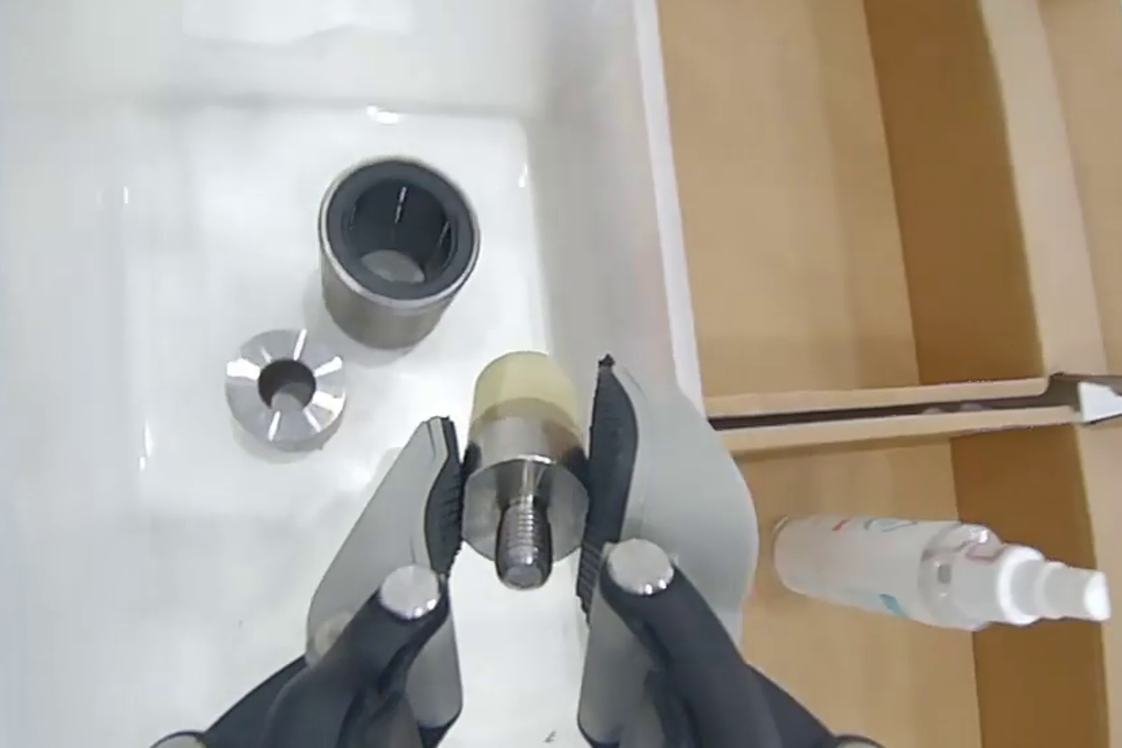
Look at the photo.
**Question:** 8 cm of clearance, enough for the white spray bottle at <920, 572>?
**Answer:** yes

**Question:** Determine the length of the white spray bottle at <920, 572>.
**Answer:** approx. 13.4 cm

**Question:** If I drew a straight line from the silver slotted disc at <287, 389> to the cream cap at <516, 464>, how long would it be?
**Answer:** approx. 13.6 cm

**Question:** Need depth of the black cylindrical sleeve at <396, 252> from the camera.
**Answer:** approx. 25.4 cm

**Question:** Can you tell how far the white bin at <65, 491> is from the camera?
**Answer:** approx. 22.4 cm

